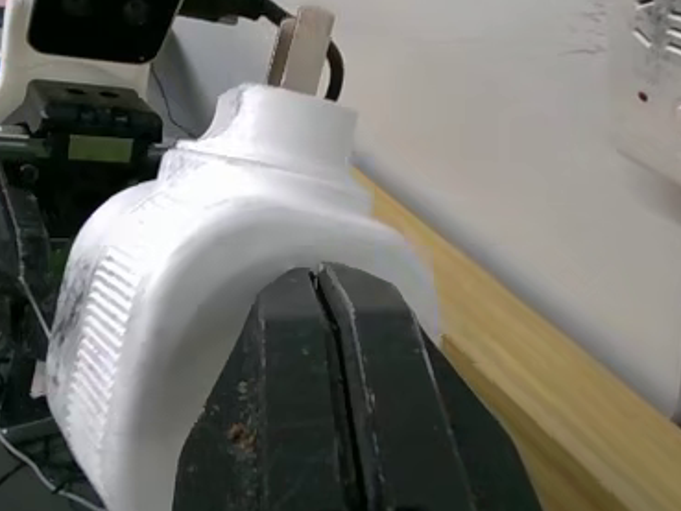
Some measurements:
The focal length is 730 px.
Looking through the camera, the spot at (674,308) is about 0.388 m away.
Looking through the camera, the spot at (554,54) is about 0.360 m away.
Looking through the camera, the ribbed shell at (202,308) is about 0.097 m away.
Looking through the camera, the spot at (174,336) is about 0.098 m away.
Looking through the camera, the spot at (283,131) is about 0.124 m away.
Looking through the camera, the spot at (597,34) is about 0.331 m away.
